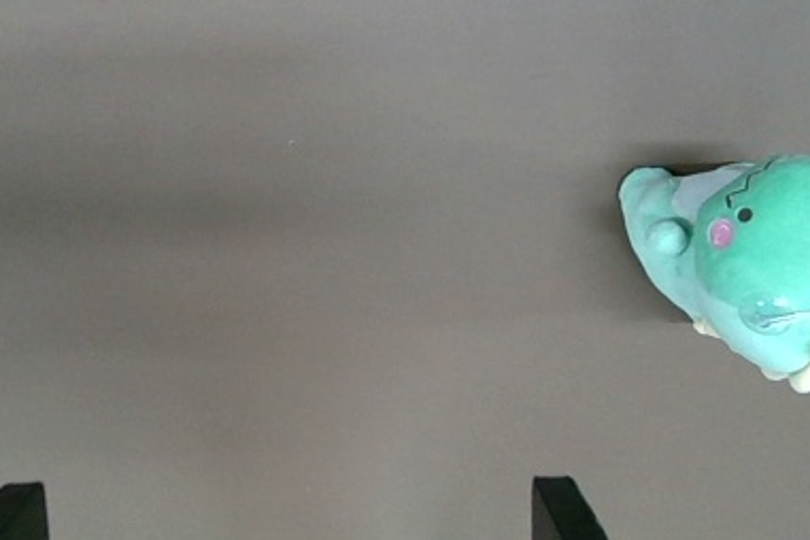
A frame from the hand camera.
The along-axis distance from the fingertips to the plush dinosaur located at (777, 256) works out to 273 millimetres.
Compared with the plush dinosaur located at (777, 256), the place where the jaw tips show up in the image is lower.
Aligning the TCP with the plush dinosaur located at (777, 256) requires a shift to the right.
